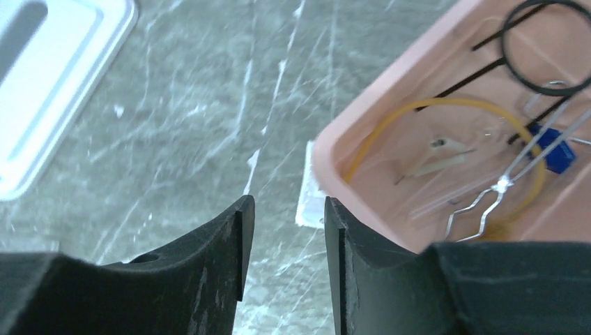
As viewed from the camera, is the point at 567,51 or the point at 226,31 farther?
the point at 226,31

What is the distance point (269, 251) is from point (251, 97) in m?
0.182

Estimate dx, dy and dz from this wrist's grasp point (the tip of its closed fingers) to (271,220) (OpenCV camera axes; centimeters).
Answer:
(-2.8, 4.3, 19.4)

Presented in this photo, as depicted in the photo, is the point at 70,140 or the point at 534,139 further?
the point at 70,140

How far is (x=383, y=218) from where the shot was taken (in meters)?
0.338

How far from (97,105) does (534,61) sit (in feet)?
1.663

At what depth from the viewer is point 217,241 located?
0.090 meters

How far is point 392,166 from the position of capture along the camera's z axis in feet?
1.132

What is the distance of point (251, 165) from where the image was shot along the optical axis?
353 mm

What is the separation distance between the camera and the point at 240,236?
0.400ft

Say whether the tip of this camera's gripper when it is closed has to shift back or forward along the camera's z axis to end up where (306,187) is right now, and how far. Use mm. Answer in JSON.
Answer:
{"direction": "forward", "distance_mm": 196}

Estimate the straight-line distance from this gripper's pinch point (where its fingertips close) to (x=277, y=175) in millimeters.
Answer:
202

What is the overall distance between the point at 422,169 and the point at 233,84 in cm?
24.4

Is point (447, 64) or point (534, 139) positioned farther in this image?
point (447, 64)

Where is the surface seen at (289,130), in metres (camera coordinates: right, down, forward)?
(-0.013, -0.042, 0.357)

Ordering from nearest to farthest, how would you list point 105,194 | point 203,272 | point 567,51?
point 203,272 < point 567,51 < point 105,194

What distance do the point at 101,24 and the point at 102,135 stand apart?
0.138m

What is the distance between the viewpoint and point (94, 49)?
367 mm

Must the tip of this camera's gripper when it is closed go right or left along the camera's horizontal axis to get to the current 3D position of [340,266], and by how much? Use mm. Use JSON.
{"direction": "right", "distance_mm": 18}

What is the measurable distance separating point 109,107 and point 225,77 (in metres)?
0.147

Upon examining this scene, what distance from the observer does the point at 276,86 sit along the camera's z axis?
1.196 feet

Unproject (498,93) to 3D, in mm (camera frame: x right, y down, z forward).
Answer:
(232, -85, 351)

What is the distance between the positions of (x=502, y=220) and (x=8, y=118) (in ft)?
1.880

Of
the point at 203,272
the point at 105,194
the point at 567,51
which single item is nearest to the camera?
the point at 203,272

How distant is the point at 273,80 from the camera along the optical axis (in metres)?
0.366

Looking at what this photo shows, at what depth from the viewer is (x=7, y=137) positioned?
0.354 metres

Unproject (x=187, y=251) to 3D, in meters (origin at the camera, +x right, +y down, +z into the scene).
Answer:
(-0.031, 0.023, 0.082)
